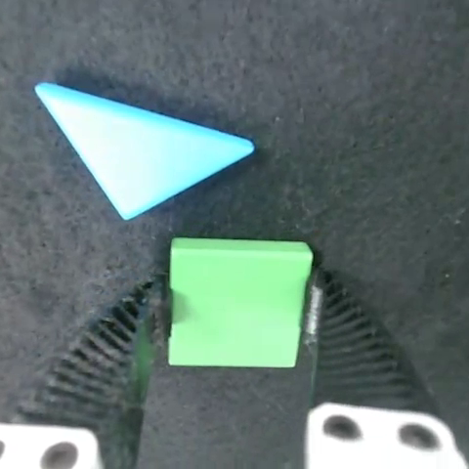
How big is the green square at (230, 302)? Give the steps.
Actual size ≈ 3.3 cm
Opposite edges: (172, 301), (303, 305)
Size in pixels = √((303 − 172)² + (305 − 301)²) = 131 px
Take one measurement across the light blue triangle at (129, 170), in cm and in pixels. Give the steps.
Actual size ≈ 2.3 cm
Opposite edges: (118, 211), (146, 110)
Size in pixels = √((146 − 118)² + (211 − 110)²) = 105 px
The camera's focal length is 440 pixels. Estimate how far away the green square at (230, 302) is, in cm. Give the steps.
Depth = focal length × actual size / size in pixels = 440 × 3.3 / 131 = 11.1 cm
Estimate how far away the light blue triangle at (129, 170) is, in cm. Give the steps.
Depth = focal length × actual size / size in pixels = 440 × 2.3 / 105 = 9.6 cm
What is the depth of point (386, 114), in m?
0.10
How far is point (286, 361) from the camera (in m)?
0.12
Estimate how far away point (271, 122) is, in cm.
10.4
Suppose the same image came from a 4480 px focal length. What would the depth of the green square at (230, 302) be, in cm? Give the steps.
Depth = focal length × actual size / size in pixels = 4480 × 3.3 / 131 = 112.9 cm
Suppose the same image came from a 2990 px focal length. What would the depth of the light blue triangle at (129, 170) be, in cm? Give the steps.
Depth = focal length × actual size / size in pixels = 2990 × 2.3 / 105 = 65.5 cm
